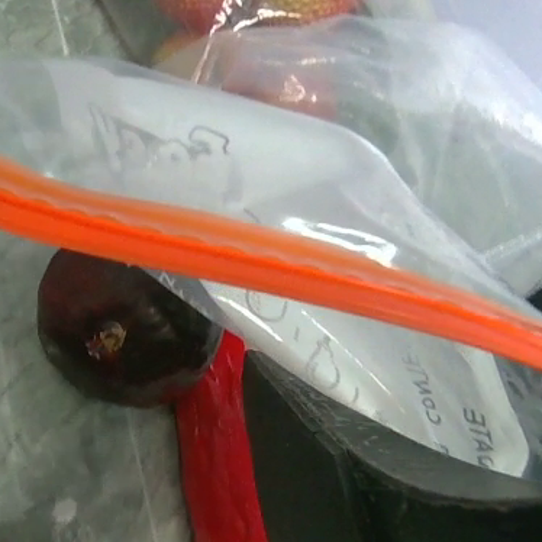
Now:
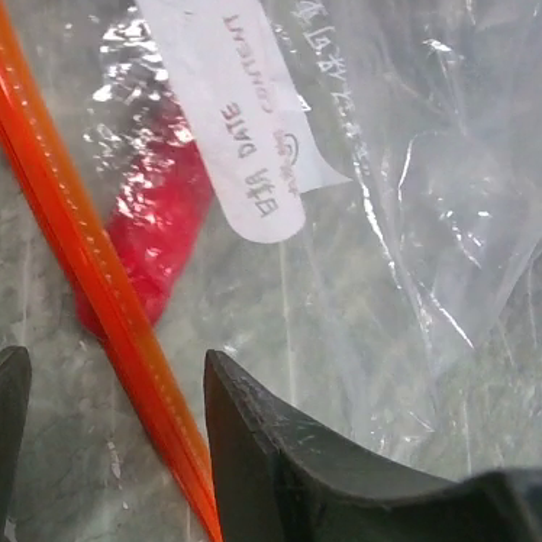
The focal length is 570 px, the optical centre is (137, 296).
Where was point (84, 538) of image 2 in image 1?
out of view
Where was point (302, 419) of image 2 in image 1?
on the gripper
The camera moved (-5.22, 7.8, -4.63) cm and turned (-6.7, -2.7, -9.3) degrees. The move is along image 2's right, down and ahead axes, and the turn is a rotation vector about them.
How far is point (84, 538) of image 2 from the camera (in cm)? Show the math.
Same point in image 1: out of view, so can't triangulate
Estimated depth ≈ 15.9 cm
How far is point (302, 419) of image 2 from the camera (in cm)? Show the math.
Same point in image 1: it moves with the camera, so can't triangulate
Estimated depth ≈ 10.0 cm
